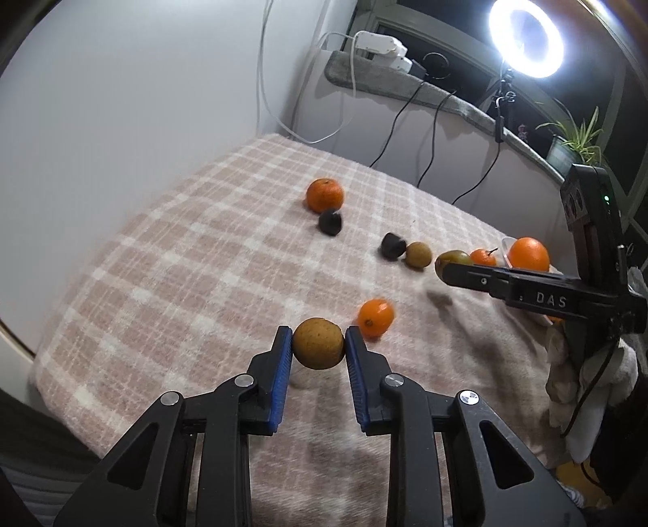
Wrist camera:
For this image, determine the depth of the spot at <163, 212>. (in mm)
~192mm

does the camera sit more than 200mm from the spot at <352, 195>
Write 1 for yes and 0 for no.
1

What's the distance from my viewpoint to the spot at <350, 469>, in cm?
~10cm

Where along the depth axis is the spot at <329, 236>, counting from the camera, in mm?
~228mm

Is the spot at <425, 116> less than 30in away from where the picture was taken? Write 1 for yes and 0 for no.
1

